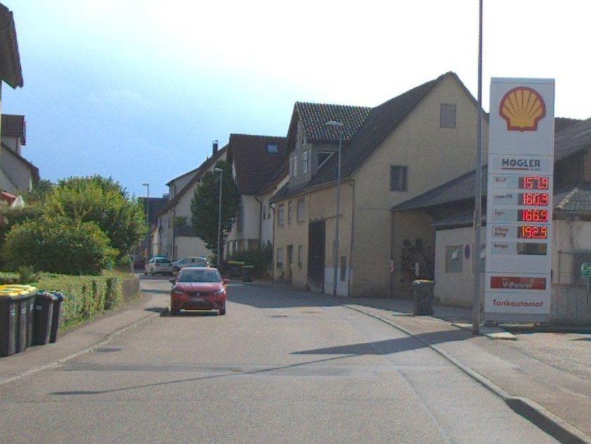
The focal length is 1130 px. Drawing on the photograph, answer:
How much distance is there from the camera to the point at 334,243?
60047 mm

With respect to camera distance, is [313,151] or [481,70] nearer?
[481,70]

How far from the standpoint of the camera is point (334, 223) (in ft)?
198

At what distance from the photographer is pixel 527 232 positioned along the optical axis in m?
28.8

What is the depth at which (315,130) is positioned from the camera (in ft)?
220

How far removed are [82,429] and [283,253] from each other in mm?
62613

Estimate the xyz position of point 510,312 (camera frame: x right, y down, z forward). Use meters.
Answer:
(5.58, 2.22, 28.81)

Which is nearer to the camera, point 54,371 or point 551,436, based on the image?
point 551,436

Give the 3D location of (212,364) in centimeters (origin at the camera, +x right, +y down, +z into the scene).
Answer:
(-138, 227, 1895)

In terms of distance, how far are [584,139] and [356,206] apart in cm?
1257

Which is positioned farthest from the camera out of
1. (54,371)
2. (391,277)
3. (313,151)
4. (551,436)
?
(313,151)

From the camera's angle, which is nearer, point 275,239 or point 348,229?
point 348,229

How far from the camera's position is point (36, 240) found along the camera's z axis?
3454cm

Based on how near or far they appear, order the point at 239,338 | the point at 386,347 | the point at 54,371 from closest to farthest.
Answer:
the point at 54,371 → the point at 386,347 → the point at 239,338

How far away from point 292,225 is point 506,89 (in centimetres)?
4239

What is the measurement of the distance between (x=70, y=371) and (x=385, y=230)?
39.4m

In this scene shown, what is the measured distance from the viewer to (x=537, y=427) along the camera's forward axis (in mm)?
10902

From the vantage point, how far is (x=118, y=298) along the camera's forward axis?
35203 millimetres

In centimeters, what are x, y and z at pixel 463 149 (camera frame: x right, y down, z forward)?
(862, -358, 5744)

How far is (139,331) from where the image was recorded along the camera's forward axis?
90.5 feet

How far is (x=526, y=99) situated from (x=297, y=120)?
42.1 meters

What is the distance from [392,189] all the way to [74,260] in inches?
983

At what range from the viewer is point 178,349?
2226cm
